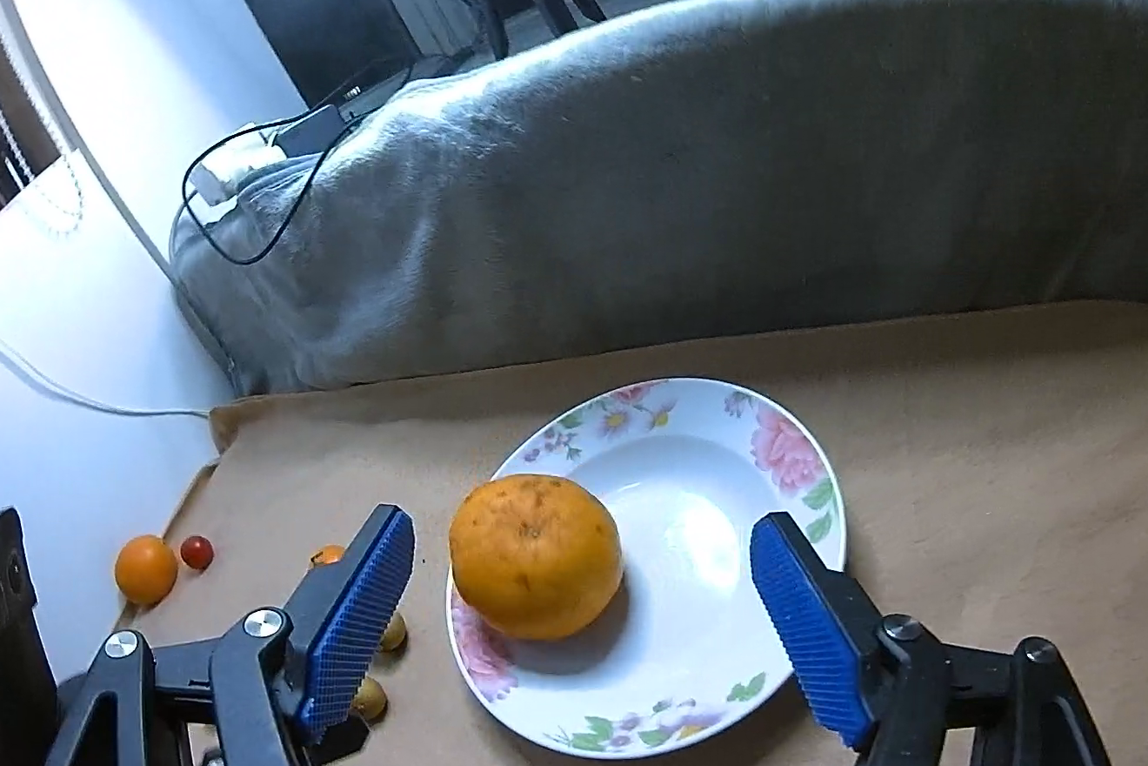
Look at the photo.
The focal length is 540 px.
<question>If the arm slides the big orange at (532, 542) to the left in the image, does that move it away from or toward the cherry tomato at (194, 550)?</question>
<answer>Toward.</answer>
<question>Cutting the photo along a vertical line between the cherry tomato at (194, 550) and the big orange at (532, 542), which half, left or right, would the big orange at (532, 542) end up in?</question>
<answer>Right.</answer>
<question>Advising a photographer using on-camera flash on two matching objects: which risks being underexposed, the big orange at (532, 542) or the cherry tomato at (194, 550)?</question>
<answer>The cherry tomato.</answer>
